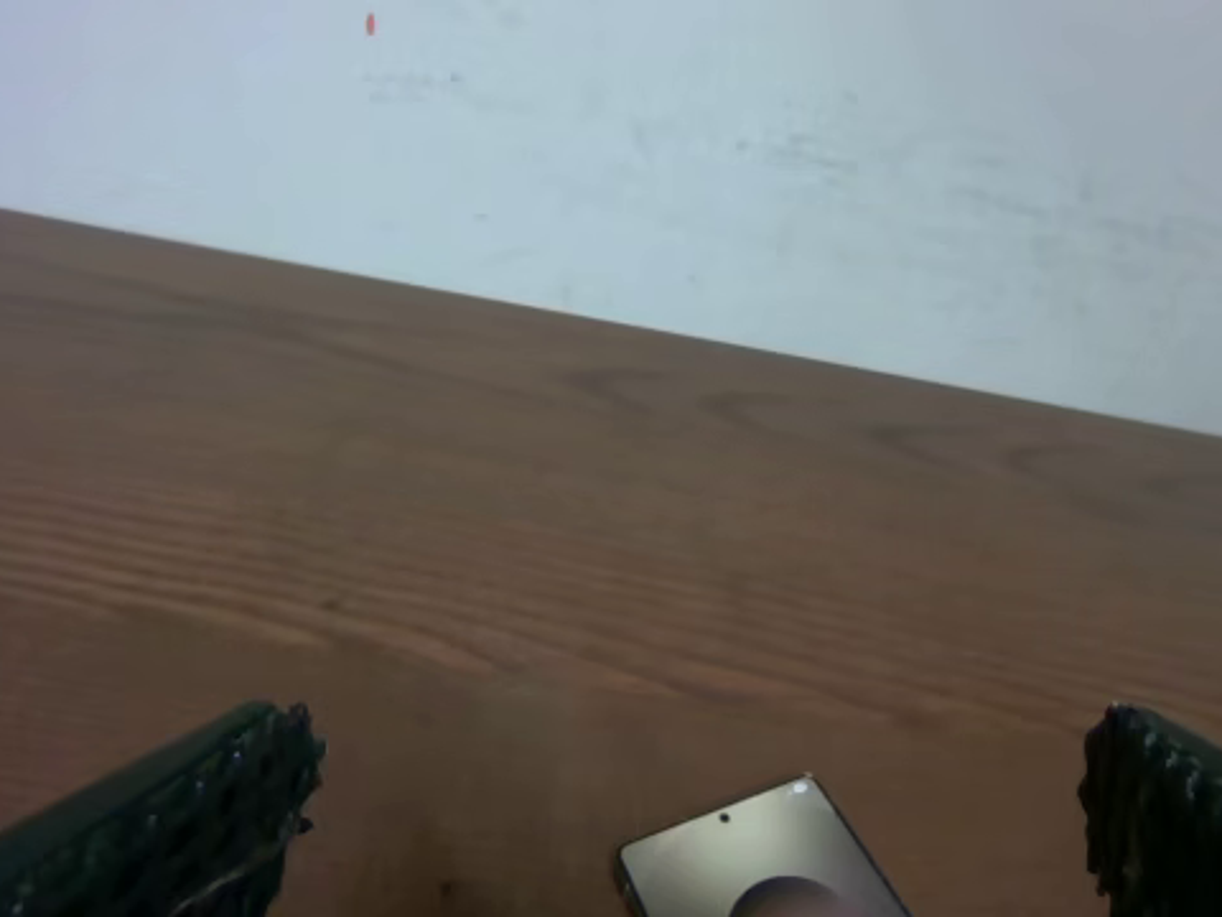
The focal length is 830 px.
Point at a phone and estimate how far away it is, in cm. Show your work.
Position in the image: (765, 857)
Edge pixels: (622, 845), (861, 845)
Size in pixels = 861 - 622 = 239 px
Actual size ≈ 7.9 cm
Depth = focal length × actual size / size in pixels = 830 × 7.9 / 239 = 27.4 cm
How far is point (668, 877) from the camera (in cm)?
25.1
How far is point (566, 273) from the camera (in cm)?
60.9
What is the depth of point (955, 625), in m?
0.398
